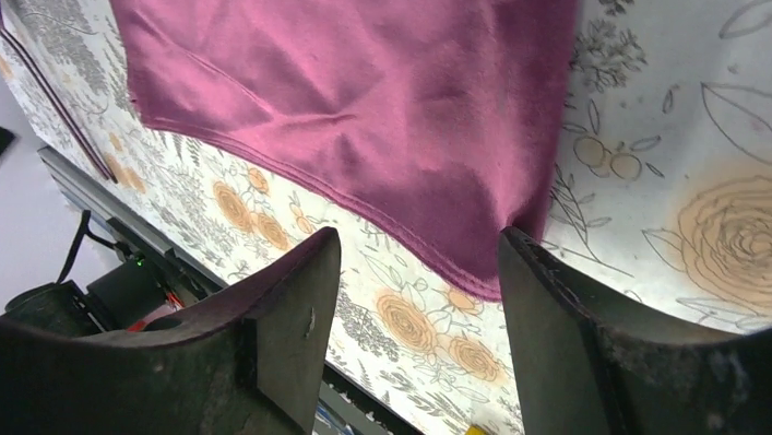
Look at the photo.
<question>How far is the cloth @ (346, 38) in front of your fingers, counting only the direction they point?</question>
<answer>Approx. 0.062m.</answer>
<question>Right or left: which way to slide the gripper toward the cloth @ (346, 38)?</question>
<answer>Left.</answer>
